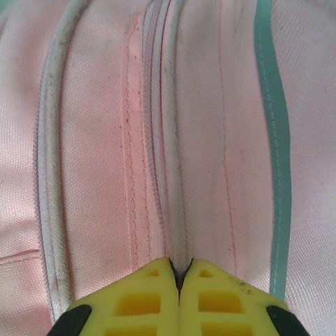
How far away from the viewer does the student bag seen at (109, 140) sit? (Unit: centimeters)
It's roughly 11.0 cm from the lens.

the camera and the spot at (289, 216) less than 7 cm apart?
nope

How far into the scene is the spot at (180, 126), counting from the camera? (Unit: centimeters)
It's roughly 9.9 cm from the lens.

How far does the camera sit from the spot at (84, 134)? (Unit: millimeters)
109 mm or so.

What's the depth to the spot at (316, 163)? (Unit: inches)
4.6 in or so.

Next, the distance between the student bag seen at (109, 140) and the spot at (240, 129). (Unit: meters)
Approximately 0.053 m.

